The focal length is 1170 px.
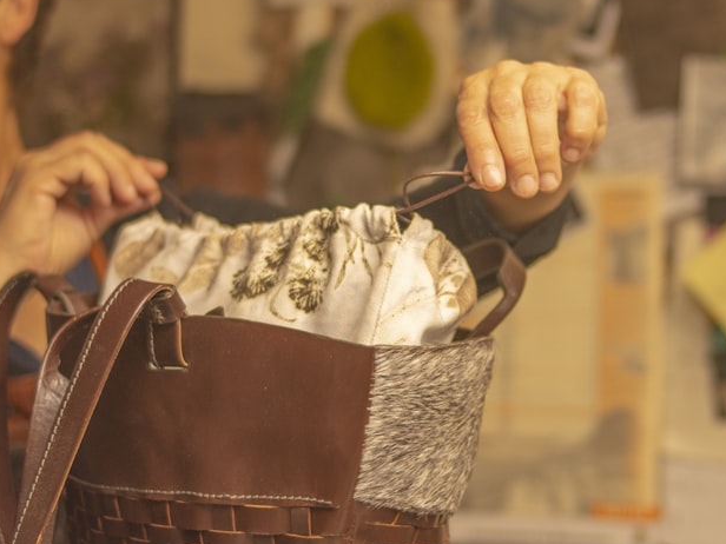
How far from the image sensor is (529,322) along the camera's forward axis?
1.63 metres

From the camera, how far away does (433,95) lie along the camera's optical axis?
1.61 metres

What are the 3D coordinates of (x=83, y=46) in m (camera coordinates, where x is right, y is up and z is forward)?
(-0.44, 0.35, 1.84)

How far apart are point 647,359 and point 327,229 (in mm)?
999

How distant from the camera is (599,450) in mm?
1595

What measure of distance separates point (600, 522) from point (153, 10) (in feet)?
3.34

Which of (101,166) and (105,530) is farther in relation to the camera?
(101,166)

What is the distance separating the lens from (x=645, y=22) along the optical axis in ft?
5.21

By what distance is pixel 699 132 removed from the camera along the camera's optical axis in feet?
5.15

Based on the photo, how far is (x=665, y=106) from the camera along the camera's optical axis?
1.59 meters

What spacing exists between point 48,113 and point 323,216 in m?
1.26

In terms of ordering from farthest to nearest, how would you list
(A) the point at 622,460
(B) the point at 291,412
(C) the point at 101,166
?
(A) the point at 622,460 → (C) the point at 101,166 → (B) the point at 291,412

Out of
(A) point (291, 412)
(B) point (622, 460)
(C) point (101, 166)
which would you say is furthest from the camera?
(B) point (622, 460)

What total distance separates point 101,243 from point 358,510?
49 centimetres

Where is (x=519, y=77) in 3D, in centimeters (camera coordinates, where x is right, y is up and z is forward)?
(9, 11, 67)

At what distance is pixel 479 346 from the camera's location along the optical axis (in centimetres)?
65

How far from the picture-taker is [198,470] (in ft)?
2.07

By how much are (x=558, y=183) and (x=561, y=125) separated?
0.04 m

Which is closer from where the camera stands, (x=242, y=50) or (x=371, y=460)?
(x=371, y=460)

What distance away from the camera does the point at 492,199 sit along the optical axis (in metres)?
0.79

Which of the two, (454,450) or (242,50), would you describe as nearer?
(454,450)

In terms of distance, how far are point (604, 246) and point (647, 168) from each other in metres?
0.12

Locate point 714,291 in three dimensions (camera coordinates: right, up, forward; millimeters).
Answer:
(475, -26, 1562)
